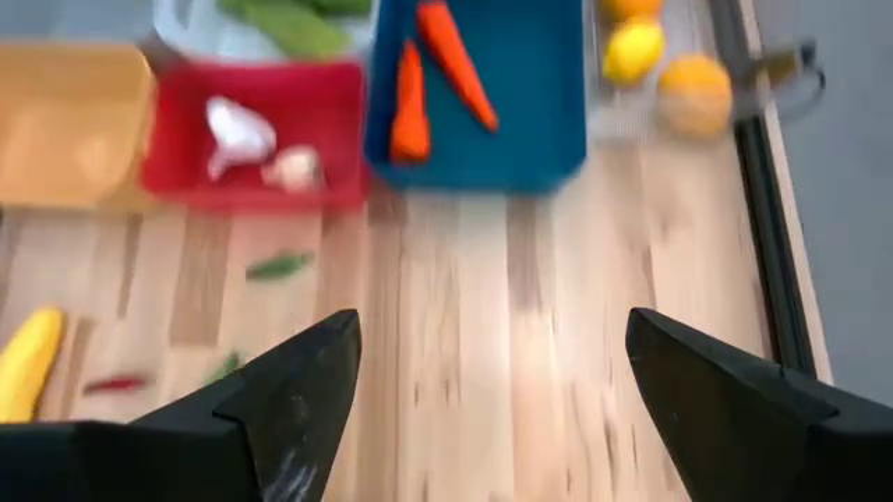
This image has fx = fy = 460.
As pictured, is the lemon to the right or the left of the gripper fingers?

right

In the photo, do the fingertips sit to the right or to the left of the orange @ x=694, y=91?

left

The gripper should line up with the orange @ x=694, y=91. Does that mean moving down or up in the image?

up

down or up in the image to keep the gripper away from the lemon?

down

